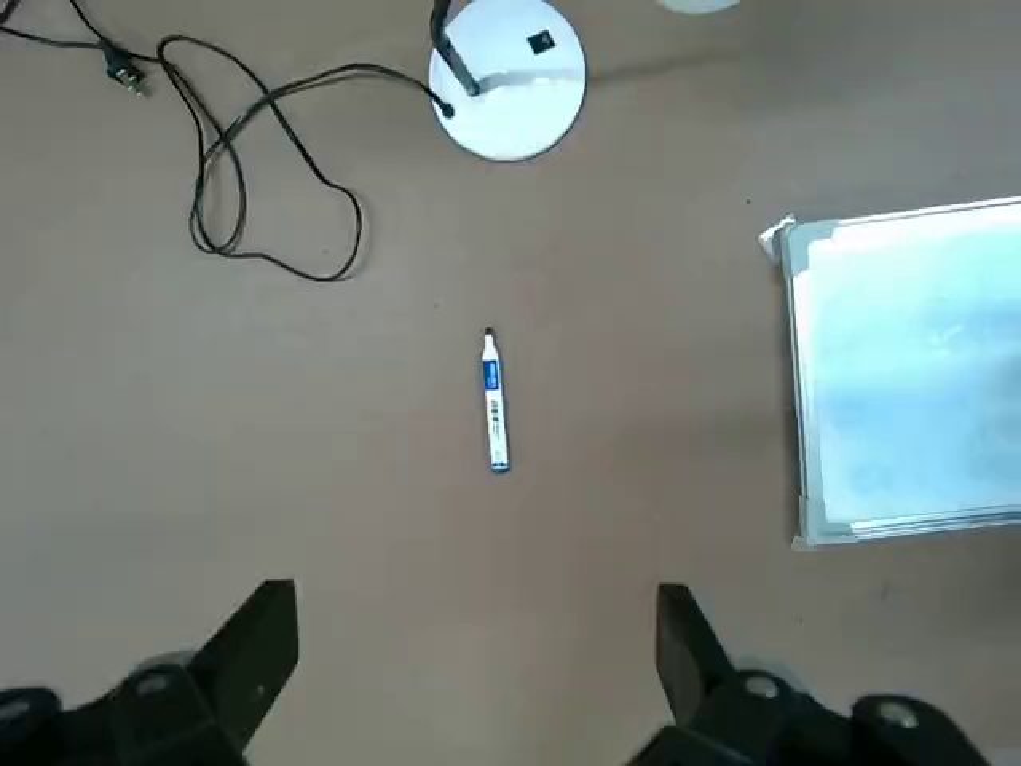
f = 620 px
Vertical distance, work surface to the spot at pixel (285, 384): 0.0 in.
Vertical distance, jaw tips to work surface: 17.1 in.
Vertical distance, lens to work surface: 22.9 in.
